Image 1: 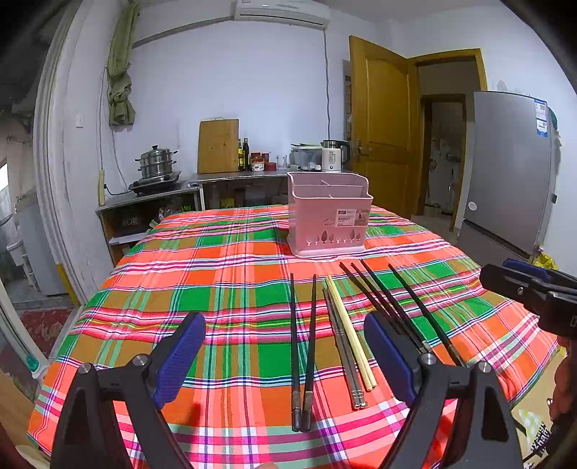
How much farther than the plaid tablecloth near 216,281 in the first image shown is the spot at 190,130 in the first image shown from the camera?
about 113.0 cm
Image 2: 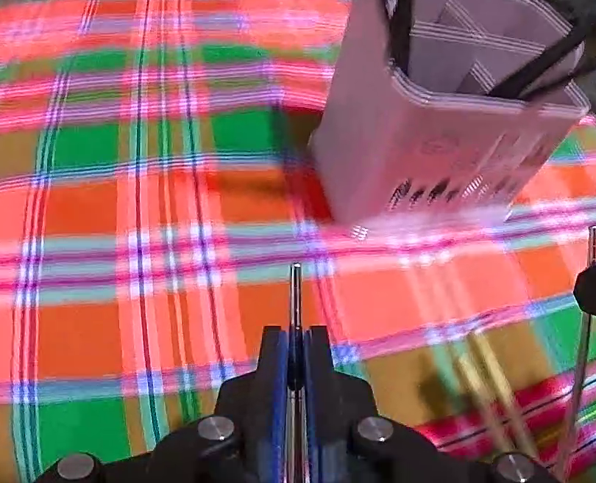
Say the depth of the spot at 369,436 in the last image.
about 7.8 cm
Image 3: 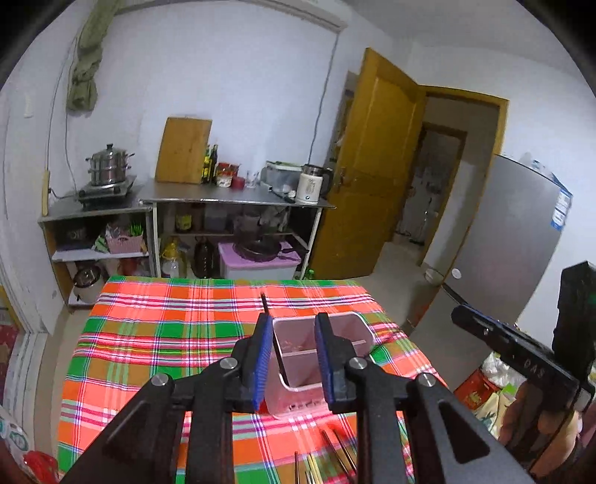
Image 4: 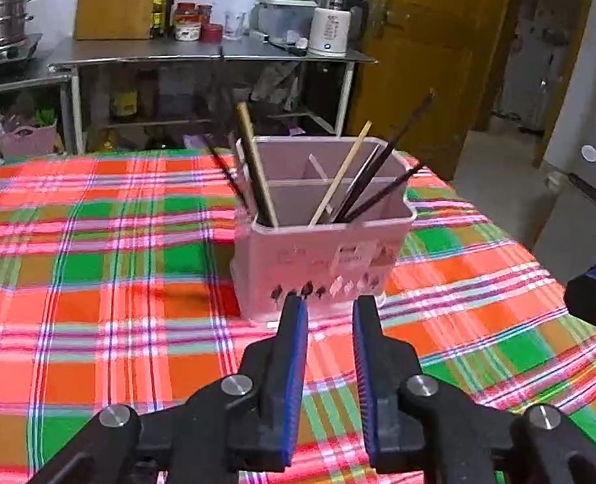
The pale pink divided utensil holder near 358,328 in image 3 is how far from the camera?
about 34.9 cm
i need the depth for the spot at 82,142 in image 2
about 27.7 cm
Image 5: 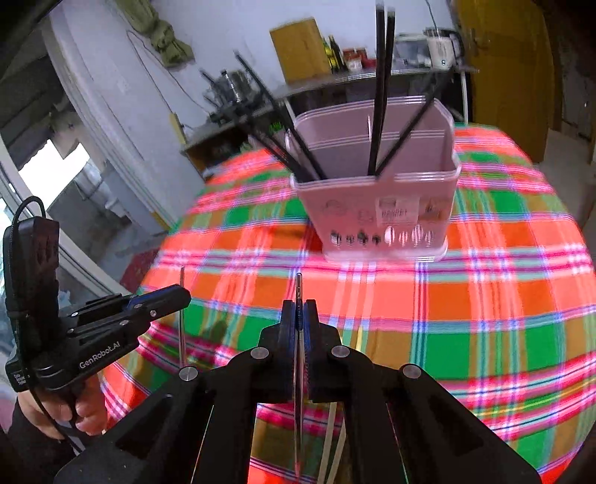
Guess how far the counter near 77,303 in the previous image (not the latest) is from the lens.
about 33.9 cm
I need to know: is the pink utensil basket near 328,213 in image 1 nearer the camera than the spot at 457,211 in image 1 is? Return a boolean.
true
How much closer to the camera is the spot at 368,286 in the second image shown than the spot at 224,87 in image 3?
90.3 cm
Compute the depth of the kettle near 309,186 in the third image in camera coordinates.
about 134.9 cm
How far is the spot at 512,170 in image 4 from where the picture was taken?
about 264.0 cm
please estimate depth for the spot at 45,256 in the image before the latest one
about 37.5 cm
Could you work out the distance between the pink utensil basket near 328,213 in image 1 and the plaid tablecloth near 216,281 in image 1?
about 21.6 cm
